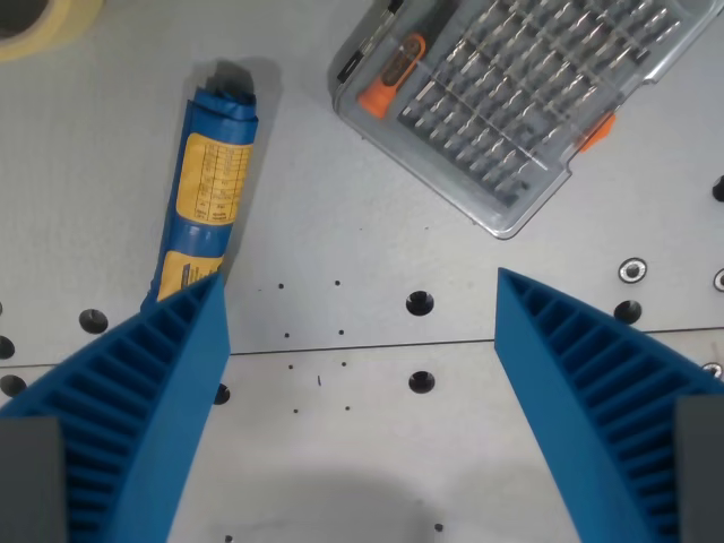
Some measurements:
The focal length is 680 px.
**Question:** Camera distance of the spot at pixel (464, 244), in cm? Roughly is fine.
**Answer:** Depth: 43 centimetres.

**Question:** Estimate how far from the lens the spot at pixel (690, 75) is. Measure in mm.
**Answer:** Estimated at 383 millimetres.

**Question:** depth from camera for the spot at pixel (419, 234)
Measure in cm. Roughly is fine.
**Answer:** I'd say 42 centimetres.

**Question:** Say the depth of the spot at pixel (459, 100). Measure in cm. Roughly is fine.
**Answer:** Maybe 37 centimetres.

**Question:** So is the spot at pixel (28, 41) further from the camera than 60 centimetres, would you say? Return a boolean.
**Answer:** False

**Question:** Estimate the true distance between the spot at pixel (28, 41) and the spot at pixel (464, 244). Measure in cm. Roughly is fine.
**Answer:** Straight line: 26 centimetres.

